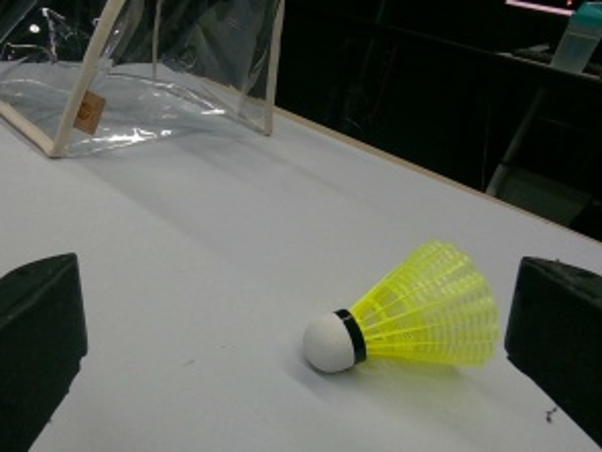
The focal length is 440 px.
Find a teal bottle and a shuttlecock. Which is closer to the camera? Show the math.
Teal bottle: pixel (586, 35), depth ≈ 93.6 cm
Shuttlecock: pixel (411, 324), depth ≈ 19.8 cm
Depths: 19.8 < 93.6
Closer to the camera: shuttlecock
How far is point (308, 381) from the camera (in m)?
0.204
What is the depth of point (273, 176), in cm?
40.6
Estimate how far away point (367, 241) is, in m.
0.331
